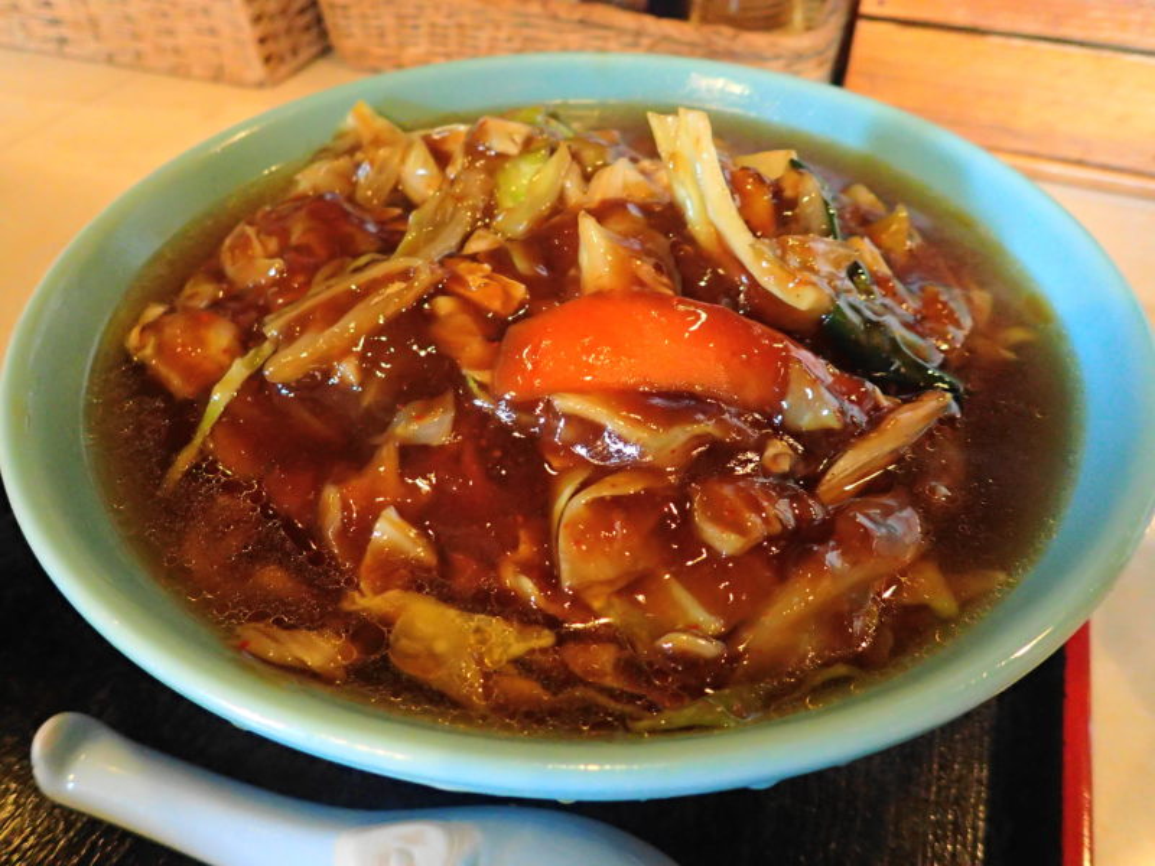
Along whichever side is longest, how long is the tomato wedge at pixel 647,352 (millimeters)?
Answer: approx. 63 mm
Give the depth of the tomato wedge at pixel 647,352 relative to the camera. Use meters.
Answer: approx. 0.229 m
